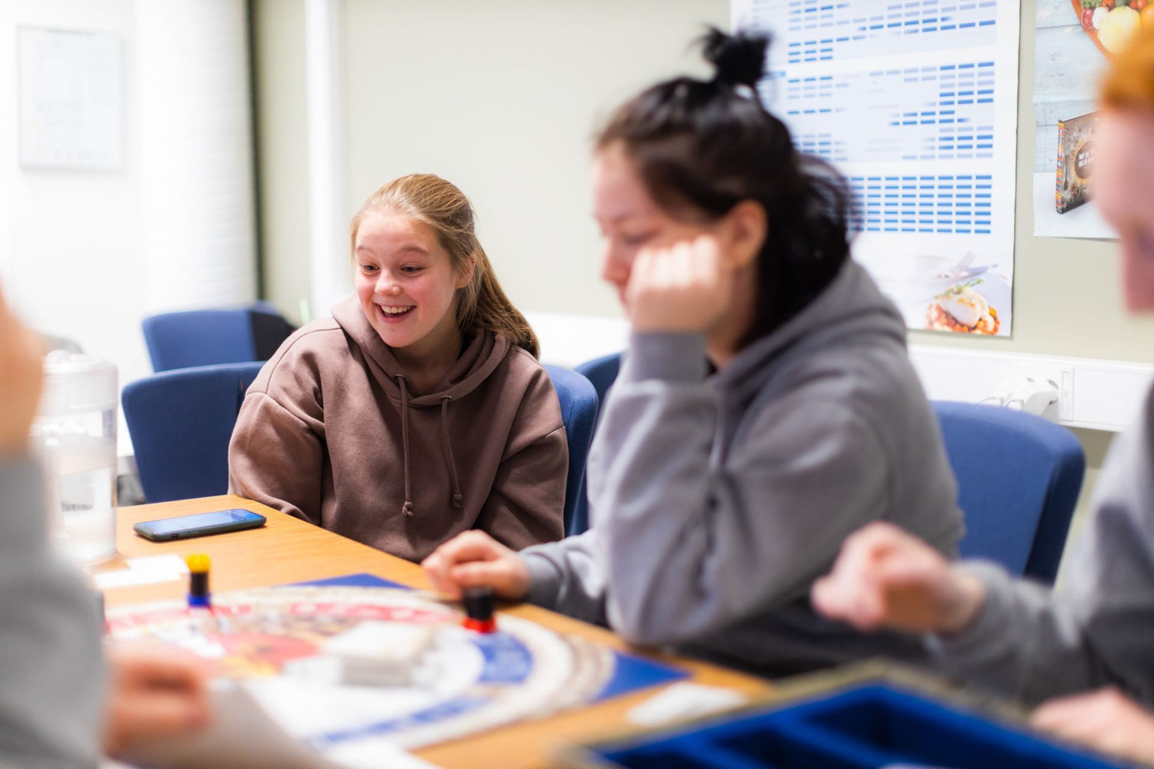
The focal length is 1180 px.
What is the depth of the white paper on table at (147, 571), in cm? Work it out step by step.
Endpoints: (93, 578), (186, 565)
Actual size ~ 11.5 cm
Apparent size = sqrt((186 - 93)**2 + (578 - 565)**2) = 94 px
Depth = focal length * actual size / apparent size = 1180 * 11.5 / 94 = 144.4 cm
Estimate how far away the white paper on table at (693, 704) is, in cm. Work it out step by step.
Endpoints: (626, 719), (738, 691)
Actual size ~ 9.6 cm
Apparent size = sqrt((738 - 626)**2 + (719 - 691)**2) = 115 px
Depth = focal length * actual size / apparent size = 1180 * 9.6 / 115 = 98.5 cm
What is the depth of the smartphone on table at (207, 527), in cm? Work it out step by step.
Endpoints: (137, 534), (262, 516)
Actual size ~ 17.6 cm
Apparent size = sqrt((262 - 137)**2 + (534 - 516)**2) = 126 px
Depth = focal length * actual size / apparent size = 1180 * 17.6 / 126 = 164.8 cm
